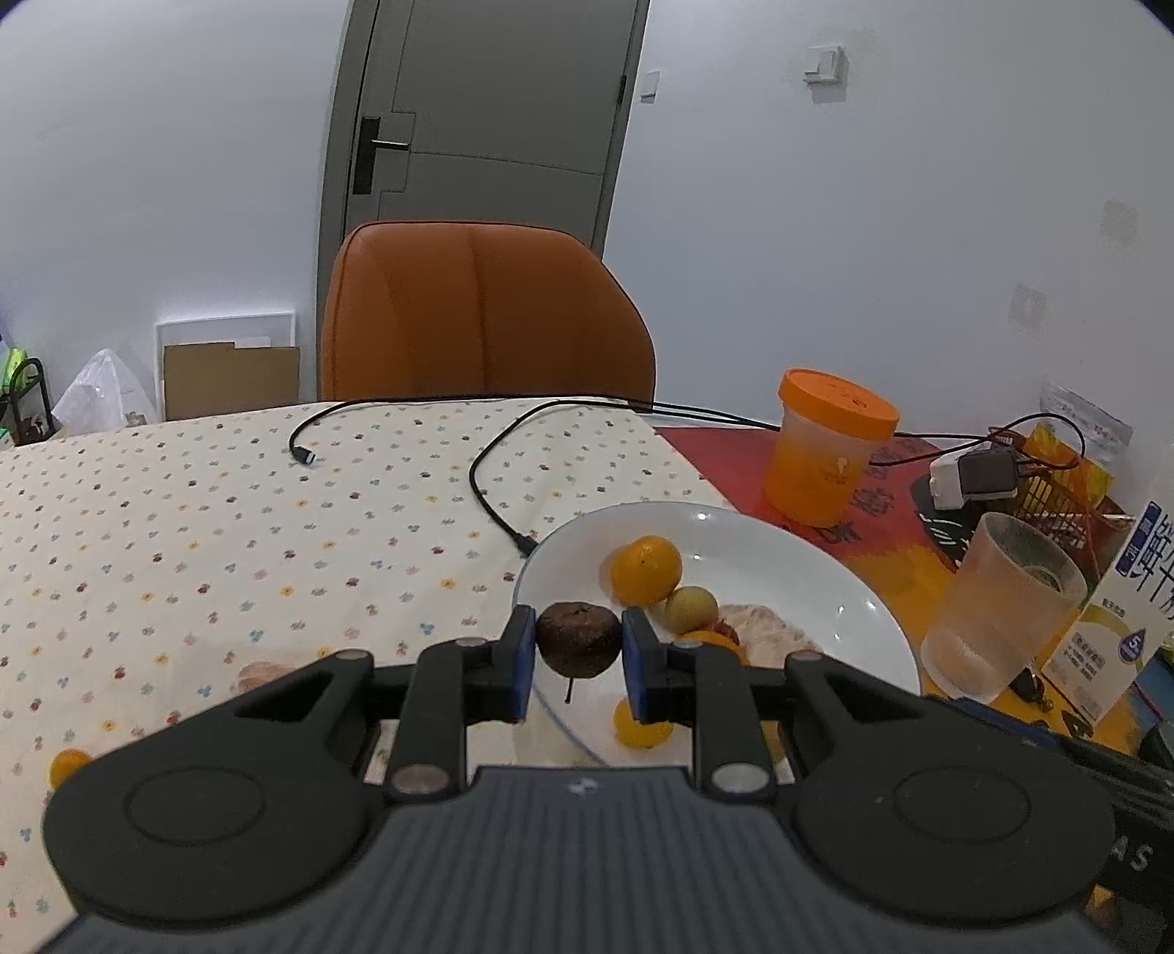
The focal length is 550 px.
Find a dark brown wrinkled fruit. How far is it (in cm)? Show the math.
Pixel: (579, 638)
Edges: (579, 602), (579, 679)
Apparent size = 679 - 602 = 77 px
Actual size: about 2.0 cm
Depth = focal length * actual size / apparent size = 550 * 2.0 / 77 = 14.3 cm
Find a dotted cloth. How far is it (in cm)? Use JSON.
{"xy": [184, 528], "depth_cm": 27.8}
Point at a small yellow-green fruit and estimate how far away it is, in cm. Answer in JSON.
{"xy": [692, 607], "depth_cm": 26.8}
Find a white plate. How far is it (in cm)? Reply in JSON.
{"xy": [844, 580], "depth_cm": 29.3}
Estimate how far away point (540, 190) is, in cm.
148.5
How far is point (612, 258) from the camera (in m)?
1.617
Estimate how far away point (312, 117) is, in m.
1.111
